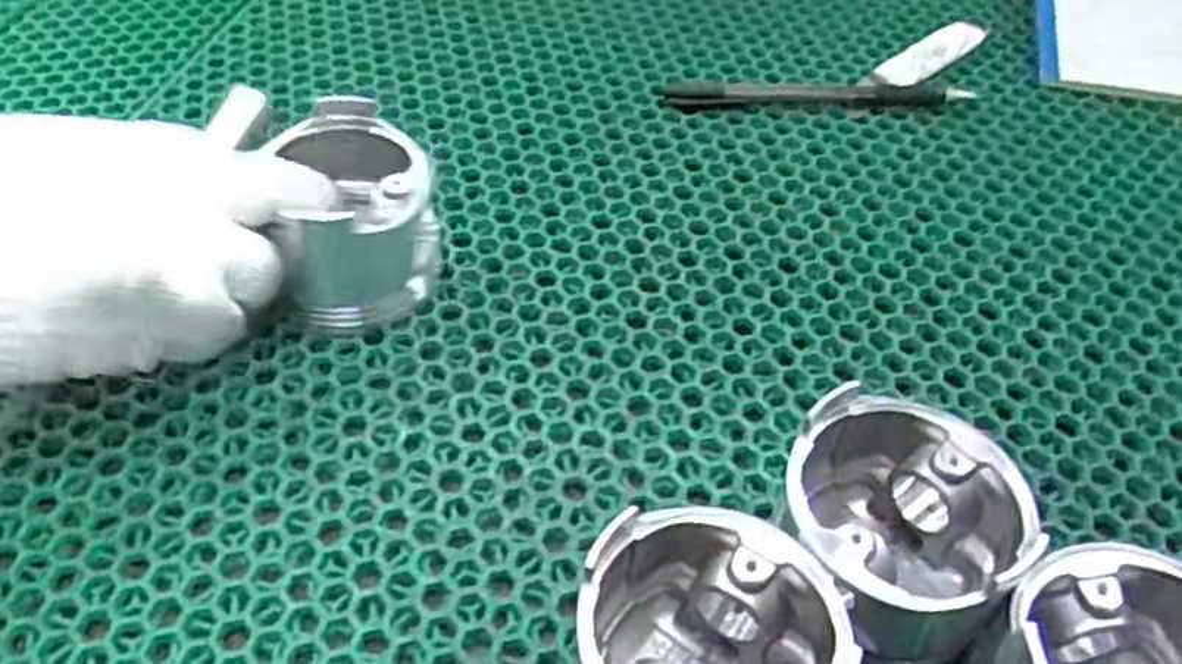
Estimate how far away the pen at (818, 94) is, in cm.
50.0
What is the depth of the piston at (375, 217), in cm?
39.3
